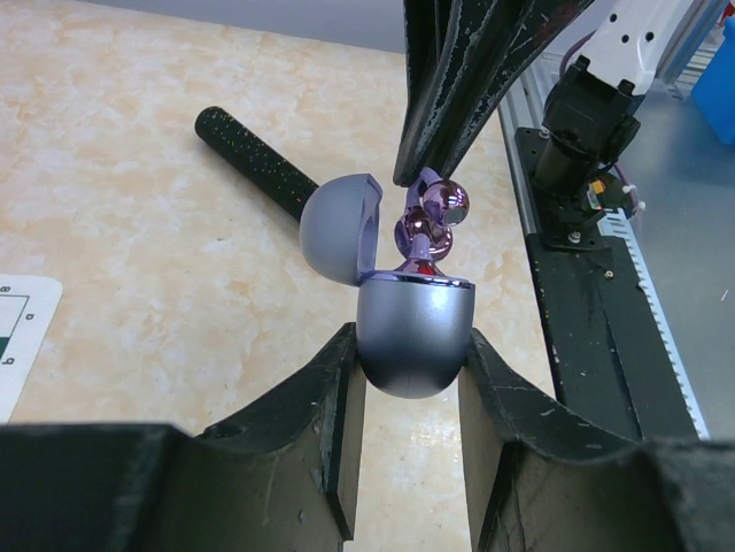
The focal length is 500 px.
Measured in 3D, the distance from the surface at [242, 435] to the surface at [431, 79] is 4 inches.
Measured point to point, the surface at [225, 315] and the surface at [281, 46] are 17 inches apart.
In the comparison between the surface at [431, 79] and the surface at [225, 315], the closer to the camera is the surface at [431, 79].
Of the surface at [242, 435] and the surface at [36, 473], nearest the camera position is the surface at [36, 473].
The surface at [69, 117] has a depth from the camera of 21 inches.
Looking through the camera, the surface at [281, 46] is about 27 inches away.
